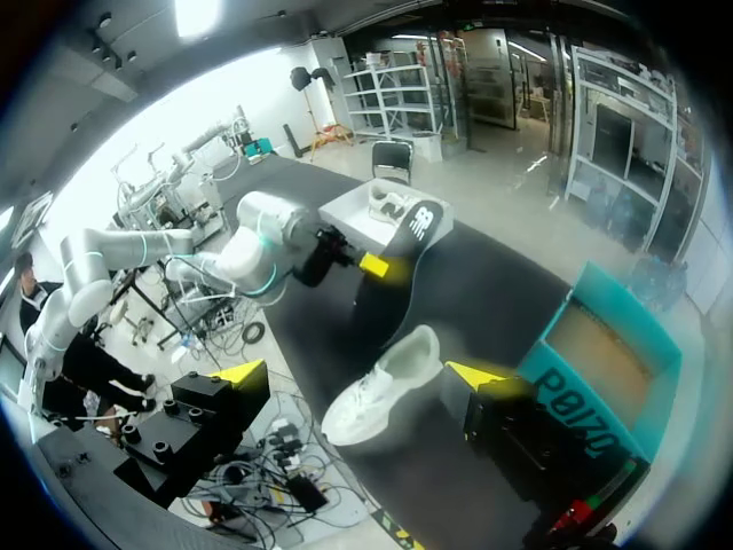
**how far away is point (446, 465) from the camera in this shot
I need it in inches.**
12.9 in

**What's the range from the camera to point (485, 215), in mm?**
1991 mm

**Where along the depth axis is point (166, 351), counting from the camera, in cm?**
171.0 cm

